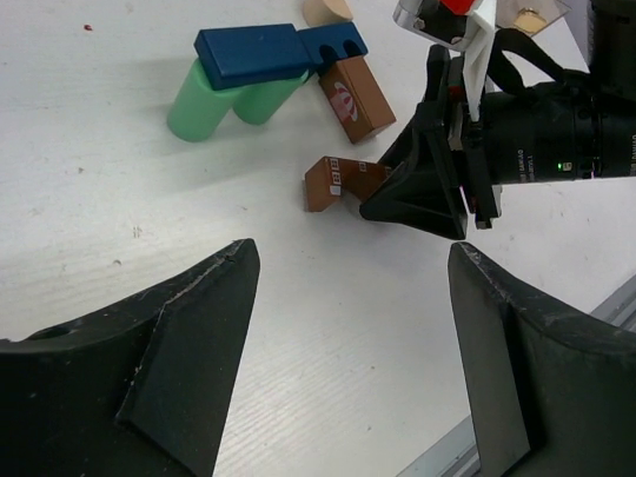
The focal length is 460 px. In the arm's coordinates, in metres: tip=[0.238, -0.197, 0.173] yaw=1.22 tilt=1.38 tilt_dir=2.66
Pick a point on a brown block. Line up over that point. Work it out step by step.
Brown block: at (349, 85)
Spot straight below the gripper: (203, 324)
Gap right in the image ≈ 0.068 m
Gap up in the image ≈ 0.179 m
Image right, in the arm's axes = (cos(yaw), sin(yaw)) = (cos(1.22), sin(1.22)) = (0.344, 0.939)
Image up, in the arm's axes = (-sin(yaw), cos(yaw)) = (-0.939, 0.344)
Move = gap right × image right + gap up × image up = 0.068 × (0.344, 0.939) + 0.179 × (-0.939, 0.344) = (-0.145, 0.125) m
Goal = tip + move = (0.238, -0.197) + (-0.145, 0.125) = (0.093, -0.072) m
Length of the move = √((-0.145)² + 0.125²) = 0.191 m
Lined up already (within 0.02 m)? 0.191 ≥ 0.02, so no
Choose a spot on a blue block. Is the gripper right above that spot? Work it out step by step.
Blue block: at (257, 53)
Spot straight below the gripper: (203, 324)
Gap right in the image ≈ -0.017 m, after correcting for the viewing angle (in raw pixels, the point is right of the landing spot)
Gap up in the image ≈ 0.133 m
Image right, in the arm's axes = (cos(yaw), sin(yaw)) = (cos(1.22), sin(1.22)) = (0.344, 0.939)
Image up, in the arm's axes = (-sin(yaw), cos(yaw)) = (-0.939, 0.344)
Move = gap right × image right + gap up × image up = -0.017 × (0.344, 0.939) + 0.133 × (-0.939, 0.344) = (-0.131, 0.030) m
Goal = tip + move = (0.238, -0.197) + (-0.131, 0.030) = (0.107, -0.167) m
Length of the move = √((-0.131)² + 0.030²) = 0.134 m
Lined up (within 0.02 m)? 0.134 ≥ 0.02, so no
